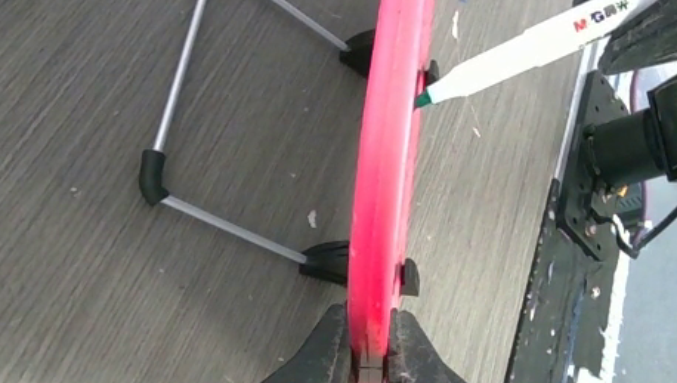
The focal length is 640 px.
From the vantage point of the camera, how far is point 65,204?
287mm

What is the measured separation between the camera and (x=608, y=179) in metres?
0.58

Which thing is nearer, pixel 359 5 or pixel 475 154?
pixel 359 5

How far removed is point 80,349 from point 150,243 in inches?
2.28

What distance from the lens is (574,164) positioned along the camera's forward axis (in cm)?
56.5

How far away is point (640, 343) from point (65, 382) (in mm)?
510

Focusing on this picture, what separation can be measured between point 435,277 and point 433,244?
22 mm

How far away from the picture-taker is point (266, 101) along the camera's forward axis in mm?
374

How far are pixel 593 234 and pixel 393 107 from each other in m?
0.50

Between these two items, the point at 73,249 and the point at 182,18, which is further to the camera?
the point at 182,18

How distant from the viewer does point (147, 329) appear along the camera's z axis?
0.964ft

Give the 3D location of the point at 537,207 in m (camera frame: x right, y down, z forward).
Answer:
(0.167, 0.014, 0.526)

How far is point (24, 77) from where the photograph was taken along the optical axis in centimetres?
29.2

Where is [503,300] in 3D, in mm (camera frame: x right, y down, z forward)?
(123, 82, 464)

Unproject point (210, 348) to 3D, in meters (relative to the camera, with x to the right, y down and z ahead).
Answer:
(-0.062, 0.077, 0.311)

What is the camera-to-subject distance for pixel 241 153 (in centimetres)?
35.4

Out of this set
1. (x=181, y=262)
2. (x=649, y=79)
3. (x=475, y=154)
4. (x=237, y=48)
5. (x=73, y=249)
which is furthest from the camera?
(x=649, y=79)

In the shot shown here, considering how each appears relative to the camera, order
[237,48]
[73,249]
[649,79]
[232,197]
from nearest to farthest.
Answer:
[73,249] < [232,197] < [237,48] < [649,79]

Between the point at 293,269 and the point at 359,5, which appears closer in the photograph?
the point at 293,269

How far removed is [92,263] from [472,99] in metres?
0.32

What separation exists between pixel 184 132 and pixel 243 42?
72mm

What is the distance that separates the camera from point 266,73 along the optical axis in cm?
38.0

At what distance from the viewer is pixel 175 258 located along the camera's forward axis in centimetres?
31.2
